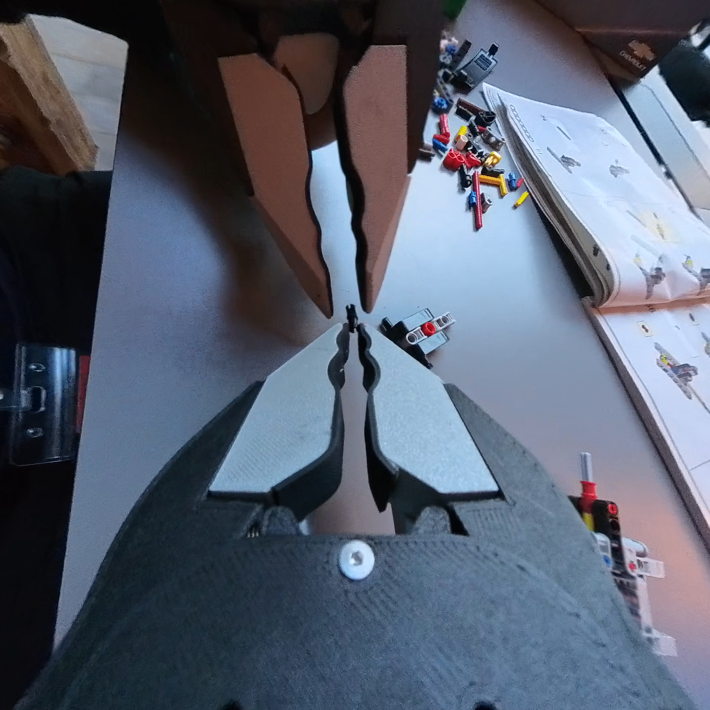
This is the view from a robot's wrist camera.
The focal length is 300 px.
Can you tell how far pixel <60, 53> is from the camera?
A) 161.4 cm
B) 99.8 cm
B
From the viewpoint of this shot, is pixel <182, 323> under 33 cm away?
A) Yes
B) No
A
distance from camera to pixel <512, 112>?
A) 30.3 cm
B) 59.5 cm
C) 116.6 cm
A
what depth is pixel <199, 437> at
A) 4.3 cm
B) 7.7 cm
B
